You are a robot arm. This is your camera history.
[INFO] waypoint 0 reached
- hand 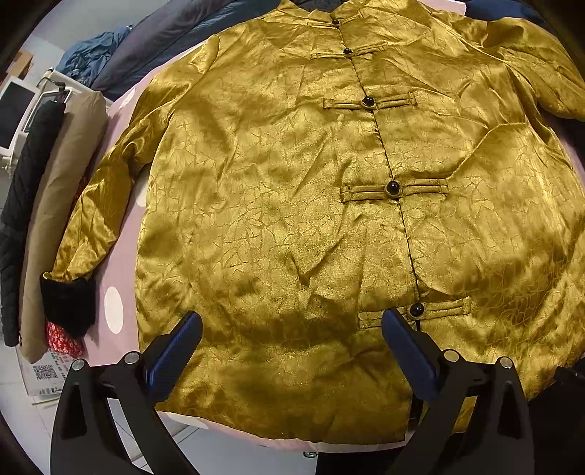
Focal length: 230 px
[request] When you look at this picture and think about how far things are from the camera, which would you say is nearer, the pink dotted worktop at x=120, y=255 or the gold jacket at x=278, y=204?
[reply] the gold jacket
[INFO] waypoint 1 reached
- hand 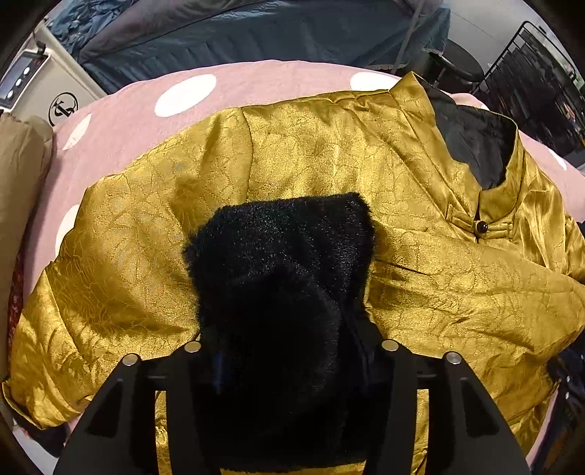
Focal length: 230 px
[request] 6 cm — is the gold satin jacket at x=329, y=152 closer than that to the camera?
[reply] no
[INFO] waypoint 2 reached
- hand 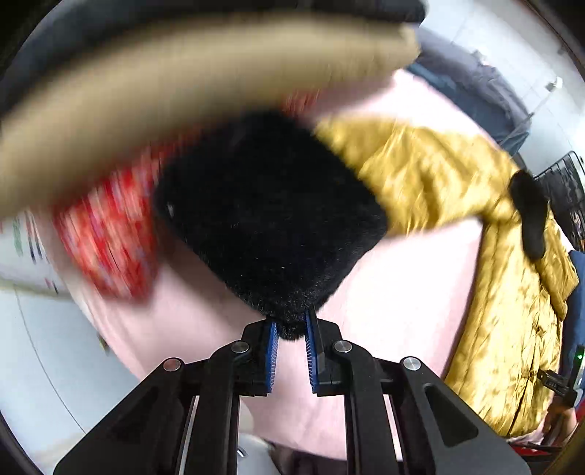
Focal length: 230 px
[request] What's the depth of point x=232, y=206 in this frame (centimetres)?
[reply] 11.1 cm
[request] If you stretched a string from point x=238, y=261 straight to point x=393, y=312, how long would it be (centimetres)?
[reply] 14.0 cm
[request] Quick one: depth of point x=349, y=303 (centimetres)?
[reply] 17.2 cm
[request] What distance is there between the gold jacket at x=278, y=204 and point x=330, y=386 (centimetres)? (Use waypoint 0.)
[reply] 15.5 cm
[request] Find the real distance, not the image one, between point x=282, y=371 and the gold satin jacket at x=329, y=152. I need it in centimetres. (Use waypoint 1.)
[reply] 13.5 cm
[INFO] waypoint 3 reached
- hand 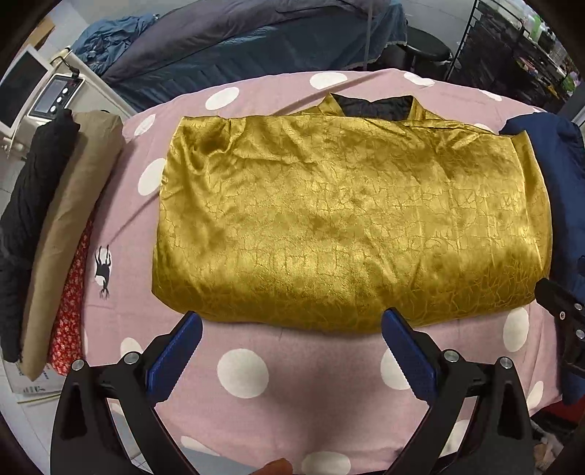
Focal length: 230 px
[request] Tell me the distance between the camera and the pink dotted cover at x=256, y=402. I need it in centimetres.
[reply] 21.6 cm
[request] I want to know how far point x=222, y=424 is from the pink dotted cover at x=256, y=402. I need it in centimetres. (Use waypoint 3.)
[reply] 6.3 cm
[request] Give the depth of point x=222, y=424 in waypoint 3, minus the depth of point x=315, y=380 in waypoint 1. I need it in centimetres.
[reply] 14.2 cm
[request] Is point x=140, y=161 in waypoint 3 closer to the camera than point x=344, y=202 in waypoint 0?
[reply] no
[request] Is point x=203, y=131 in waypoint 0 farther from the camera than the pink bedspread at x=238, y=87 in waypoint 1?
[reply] yes
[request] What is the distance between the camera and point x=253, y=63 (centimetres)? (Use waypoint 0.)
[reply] 21.6 cm
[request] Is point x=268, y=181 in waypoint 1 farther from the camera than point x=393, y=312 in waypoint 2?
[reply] no
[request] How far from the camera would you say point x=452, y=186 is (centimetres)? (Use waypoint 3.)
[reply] 17.0 cm
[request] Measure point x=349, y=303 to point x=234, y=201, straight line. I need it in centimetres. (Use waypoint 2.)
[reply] 11.8 cm
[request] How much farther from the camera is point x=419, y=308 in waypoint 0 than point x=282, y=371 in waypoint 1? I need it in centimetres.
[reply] 7.5 cm
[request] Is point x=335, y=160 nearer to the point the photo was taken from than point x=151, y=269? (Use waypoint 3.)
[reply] yes
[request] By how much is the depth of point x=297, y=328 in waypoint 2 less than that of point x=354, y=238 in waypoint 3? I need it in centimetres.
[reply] 7.5 cm
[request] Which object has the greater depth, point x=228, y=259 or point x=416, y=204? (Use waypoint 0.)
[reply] point x=228, y=259
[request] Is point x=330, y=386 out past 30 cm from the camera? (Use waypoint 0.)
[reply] no
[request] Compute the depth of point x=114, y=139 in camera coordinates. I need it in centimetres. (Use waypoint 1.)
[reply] 16.2 cm
